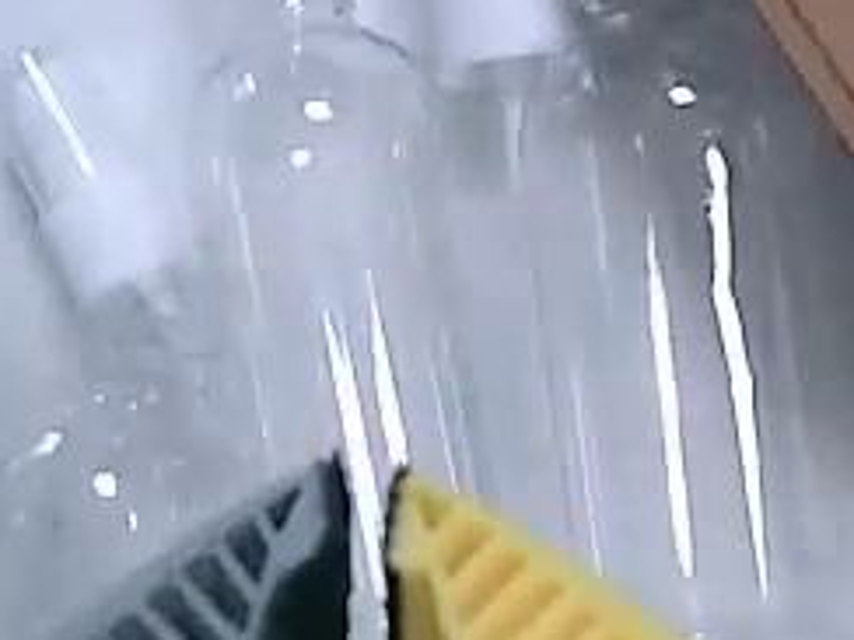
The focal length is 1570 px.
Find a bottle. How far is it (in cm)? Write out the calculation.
Location: (670, 173)
Edges: (543, 323), (819, 301)
Span in the image = sqrt((819 - 543)^2 + (323 - 301)^2) = 277 px
Actual span: about 4.3 cm
Distance from the camera = focal length * actual span / span in the image = 1570 * 4.3 / 277 = 24.4 cm
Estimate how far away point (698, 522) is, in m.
0.24
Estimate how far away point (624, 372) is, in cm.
24.6
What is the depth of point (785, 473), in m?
0.24
